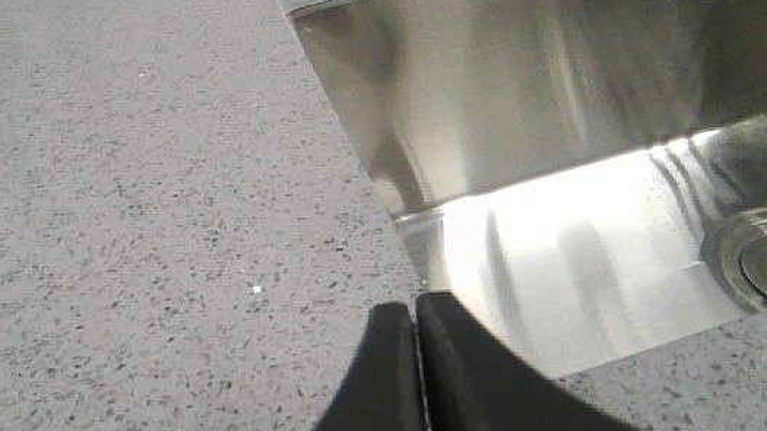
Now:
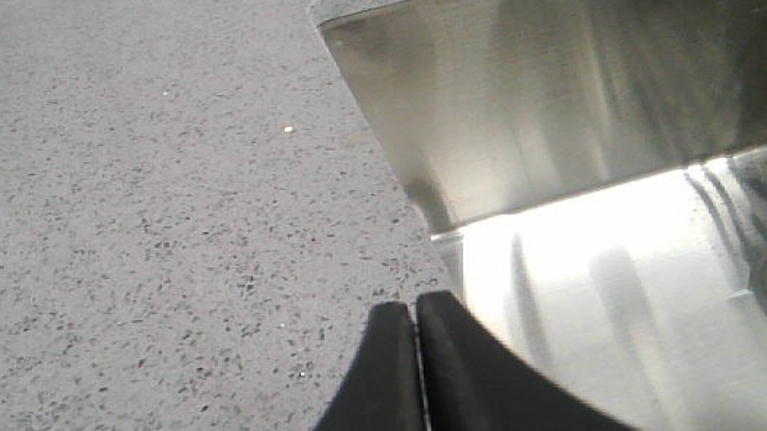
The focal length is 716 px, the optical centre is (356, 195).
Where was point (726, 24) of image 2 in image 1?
[681, 10]
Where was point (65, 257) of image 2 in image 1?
[46, 219]
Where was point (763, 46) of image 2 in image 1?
[717, 31]
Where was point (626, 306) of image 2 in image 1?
[586, 278]
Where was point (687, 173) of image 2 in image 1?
[650, 153]
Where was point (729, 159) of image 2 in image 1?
[690, 140]
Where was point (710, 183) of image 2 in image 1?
[671, 162]
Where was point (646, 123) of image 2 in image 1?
[608, 107]
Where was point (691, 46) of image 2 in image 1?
[648, 31]
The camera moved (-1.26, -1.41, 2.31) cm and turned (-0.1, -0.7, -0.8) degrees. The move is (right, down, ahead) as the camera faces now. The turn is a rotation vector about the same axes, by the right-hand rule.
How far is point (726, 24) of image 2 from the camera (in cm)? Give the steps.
In image 1: (681, 10)
Lens distortion: small
Without the rotation = (681, 10) rotated by (0.1, 0.7, 0.8) degrees = (694, 12)
Parallax in x = 694 - 726 = -32 px
Pixels from centre = 694 - 356 = 338 px
Depth = (focal length · move right - pixels from centre · move ahead) / parallax = (716 · (-1.26) - 338 · 2.31) / (-32) = (-902.16 - 780.78) / (-32) = -1682.94 / (-32) = 52.6 cm
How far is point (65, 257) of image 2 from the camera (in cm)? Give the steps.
In image 1: (46, 219)
Lens distortion: small
Without the rotation = (46, 219) rotated by (0.1, 0.7, 0.8) degrees = (56, 213)
Parallax in y = 213 - 257 = -44 px
Pixels from centre = 213 - 195 = 18 px
Depth = (focal length · move down - pixels from centre · move ahead) / parallax = (716 · (-1.41) - 18 · 2.31) / (-44) = (-1009.56 - 41.58) / (-44) = -1051.14 / (-44) = 23.9 cm
